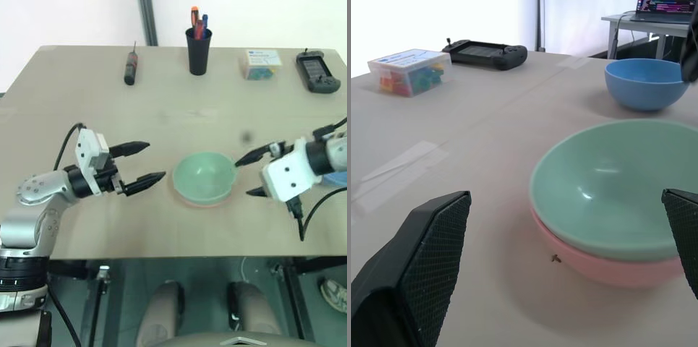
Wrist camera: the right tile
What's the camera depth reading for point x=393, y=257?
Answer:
I'd say 6.3 centimetres.
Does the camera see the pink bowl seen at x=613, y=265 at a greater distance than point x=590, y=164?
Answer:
No
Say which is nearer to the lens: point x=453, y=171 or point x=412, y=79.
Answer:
Should be point x=453, y=171.
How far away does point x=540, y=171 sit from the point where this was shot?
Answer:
The depth is 23.2 centimetres.
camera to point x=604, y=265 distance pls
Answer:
Point x=604, y=265 sits about 16.1 centimetres away.
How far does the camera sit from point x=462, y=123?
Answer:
It's about 45.7 centimetres away.
